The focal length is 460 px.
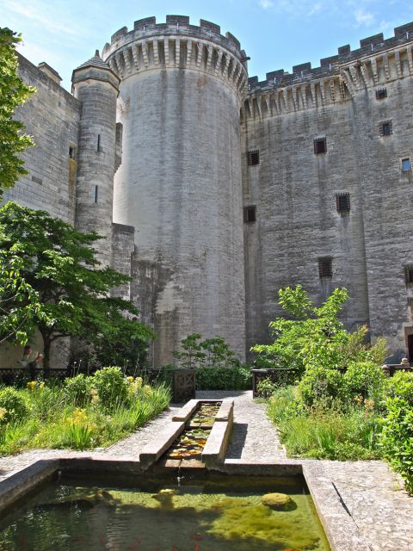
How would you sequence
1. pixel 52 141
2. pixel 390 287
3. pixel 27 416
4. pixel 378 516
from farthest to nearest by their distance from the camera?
pixel 390 287 > pixel 52 141 > pixel 27 416 > pixel 378 516

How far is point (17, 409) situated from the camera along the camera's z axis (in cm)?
737

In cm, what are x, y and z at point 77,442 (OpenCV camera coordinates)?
(-185, 240, 655)

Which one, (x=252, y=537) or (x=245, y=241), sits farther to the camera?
(x=245, y=241)

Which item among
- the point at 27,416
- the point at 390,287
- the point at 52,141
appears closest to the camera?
the point at 27,416

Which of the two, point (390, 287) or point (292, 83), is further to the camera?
point (292, 83)

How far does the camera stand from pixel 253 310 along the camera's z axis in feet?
79.6

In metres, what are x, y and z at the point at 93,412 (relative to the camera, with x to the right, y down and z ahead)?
(-1.98, 2.40, 8.00)

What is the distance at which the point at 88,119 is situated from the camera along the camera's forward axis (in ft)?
60.5

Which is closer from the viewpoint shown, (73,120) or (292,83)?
(73,120)

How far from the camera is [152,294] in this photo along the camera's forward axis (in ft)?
67.3

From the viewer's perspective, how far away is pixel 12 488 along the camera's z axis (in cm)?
455

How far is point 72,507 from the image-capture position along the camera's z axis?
468cm

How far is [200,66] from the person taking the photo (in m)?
22.7

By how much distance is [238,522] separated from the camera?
4.29 metres

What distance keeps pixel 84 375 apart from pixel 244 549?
8234mm

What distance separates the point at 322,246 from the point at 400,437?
19631 mm

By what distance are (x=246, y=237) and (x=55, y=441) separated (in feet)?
64.8

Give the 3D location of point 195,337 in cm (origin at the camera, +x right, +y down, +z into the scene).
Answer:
(-41, 236, 1731)

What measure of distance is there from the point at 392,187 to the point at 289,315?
799 centimetres

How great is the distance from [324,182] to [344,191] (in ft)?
3.84

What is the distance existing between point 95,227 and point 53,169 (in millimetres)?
2590

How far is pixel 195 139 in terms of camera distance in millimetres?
22016
